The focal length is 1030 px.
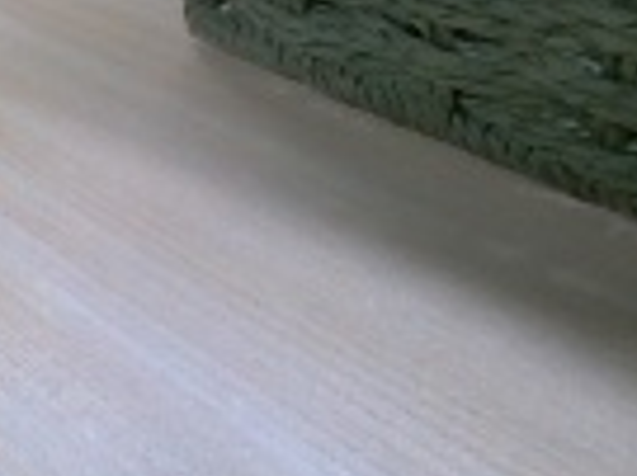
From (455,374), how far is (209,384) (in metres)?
0.036

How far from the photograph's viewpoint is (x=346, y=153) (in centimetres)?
18.0

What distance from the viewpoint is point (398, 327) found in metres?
0.156

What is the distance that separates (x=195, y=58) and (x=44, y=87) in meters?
0.032

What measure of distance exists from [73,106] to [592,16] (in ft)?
0.335

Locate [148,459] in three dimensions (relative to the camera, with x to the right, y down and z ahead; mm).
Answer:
(-25, 33, 148)

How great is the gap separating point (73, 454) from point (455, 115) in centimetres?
8.0

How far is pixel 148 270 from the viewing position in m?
0.171

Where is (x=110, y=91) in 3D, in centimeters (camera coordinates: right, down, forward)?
(-4.2, -2.9, 20.2)

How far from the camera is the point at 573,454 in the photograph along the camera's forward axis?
0.456 feet

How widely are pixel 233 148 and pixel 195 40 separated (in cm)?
3.3

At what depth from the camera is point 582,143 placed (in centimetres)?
15.7

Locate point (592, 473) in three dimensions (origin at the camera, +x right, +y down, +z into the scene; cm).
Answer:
(3.4, 3.0, 13.7)

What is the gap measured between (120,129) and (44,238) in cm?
2.7

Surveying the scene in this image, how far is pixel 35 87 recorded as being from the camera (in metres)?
0.208

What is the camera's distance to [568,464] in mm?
139

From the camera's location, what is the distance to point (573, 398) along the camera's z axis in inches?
5.68

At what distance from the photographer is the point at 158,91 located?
0.199 meters
